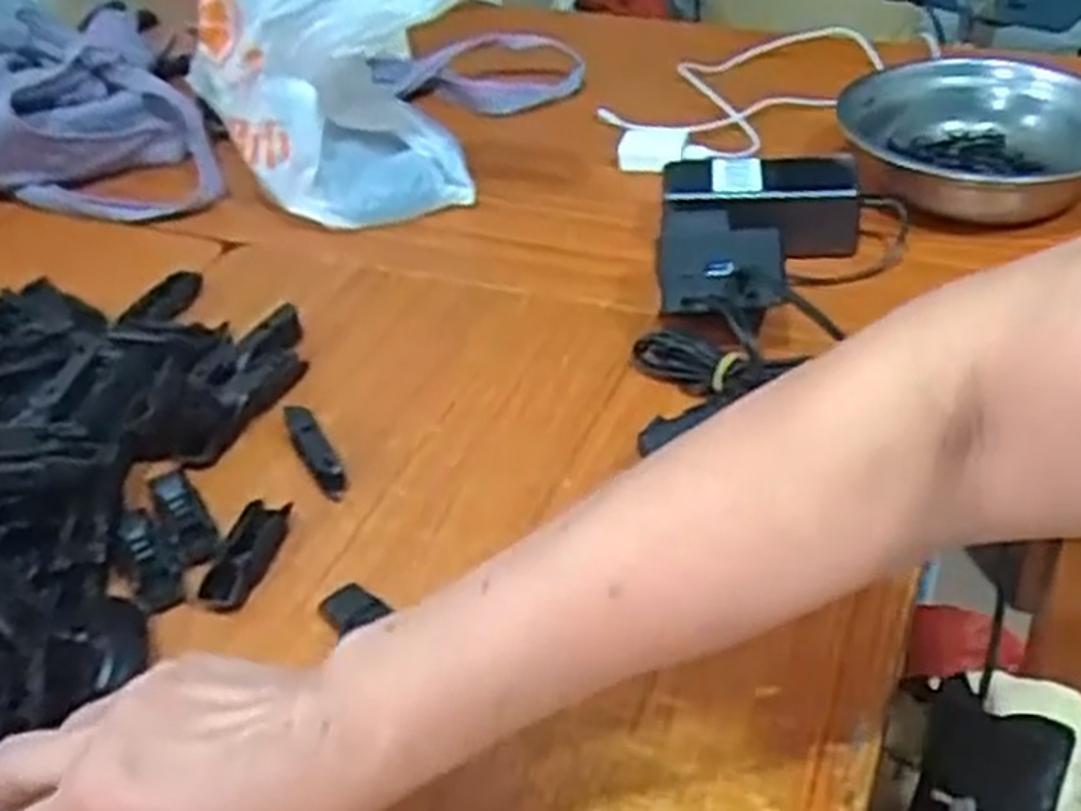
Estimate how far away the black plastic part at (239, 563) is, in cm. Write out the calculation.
Edges: (289, 503), (226, 612)
Real size ≈ 6.0 cm
Size in pixels = √((289 - 226)² + (612 - 503)²) = 126 px
Focal length ≈ 1120 px
Depth = focal length × real size / size in pixels = 1120 × 6.0 / 126 = 53.3 cm
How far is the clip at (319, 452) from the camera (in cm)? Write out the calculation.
Edges: (284, 406), (341, 497)
Real size ≈ 5.6 cm
Size in pixels = √((341 - 284)² + (497 - 406)²) = 107 px
Depth = focal length × real size / size in pixels = 1120 × 5.6 / 107 = 58.6 cm
